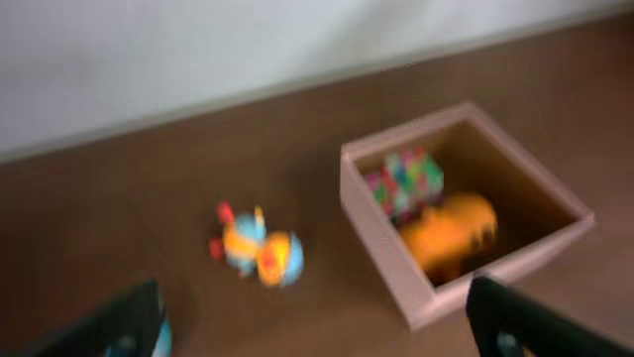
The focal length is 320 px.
Question: Who's closer to the camera, the surface at (288, 30) or the surface at (231, 256)? Reply in plain English.
Answer: The surface at (231, 256).

Question: Find the distance between the surface at (415, 160) and the camera. A rough figure will do. Reply in plain English.
Answer: Roughly 16 inches.

Question: Find the depth of the surface at (368, 192). A rough figure will do. Reply in plain English.
Answer: Depth: 14 inches.

Question: What distance separates the surface at (48, 129) from the camera? A rough figure will do. Reply in plain English.
Answer: Estimated at 21 inches.

Question: So how far away from us is the surface at (221, 110) in this picture? A rough figure will do. Reply in plain English.
Answer: Around 23 inches.

Question: From this vantage point, how far off is the surface at (551, 154)? A rough figure will do. Reply in plain English.
Answer: Depth: 19 inches.

